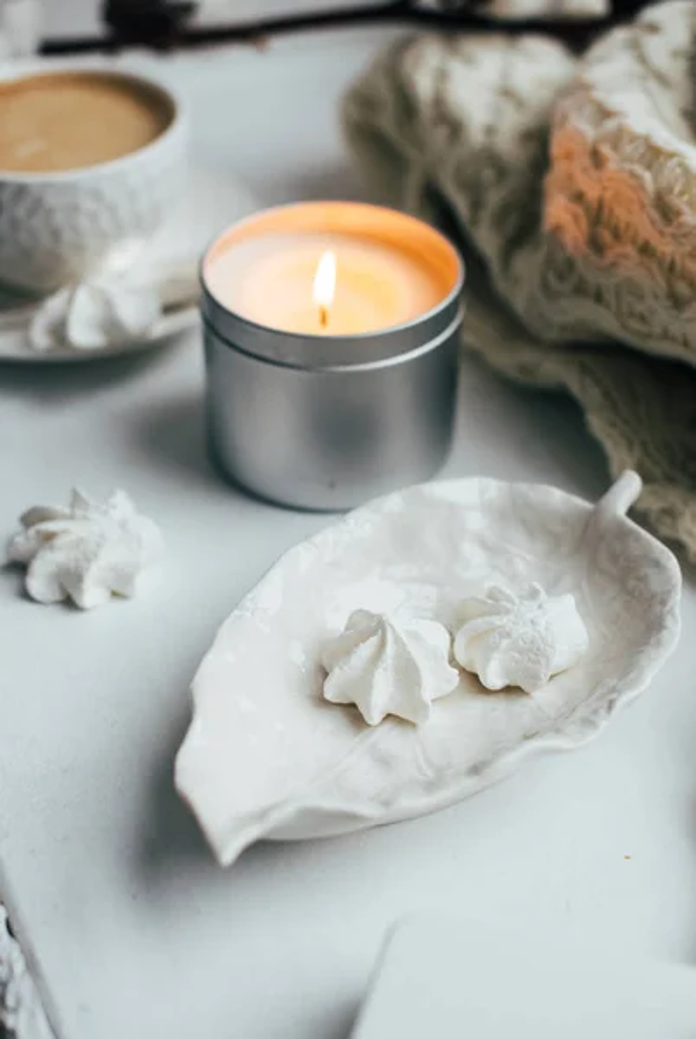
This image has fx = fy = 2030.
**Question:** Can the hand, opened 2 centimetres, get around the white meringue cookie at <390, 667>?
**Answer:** No

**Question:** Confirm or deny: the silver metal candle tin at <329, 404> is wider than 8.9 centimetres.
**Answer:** No

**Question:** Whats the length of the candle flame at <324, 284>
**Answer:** Around 2.2 centimetres long.

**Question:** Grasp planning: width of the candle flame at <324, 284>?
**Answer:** 0.6 centimetres, roughly.

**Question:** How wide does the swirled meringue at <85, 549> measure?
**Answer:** Something like 4.3 centimetres.

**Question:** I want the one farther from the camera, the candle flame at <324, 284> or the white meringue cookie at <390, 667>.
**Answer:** the candle flame

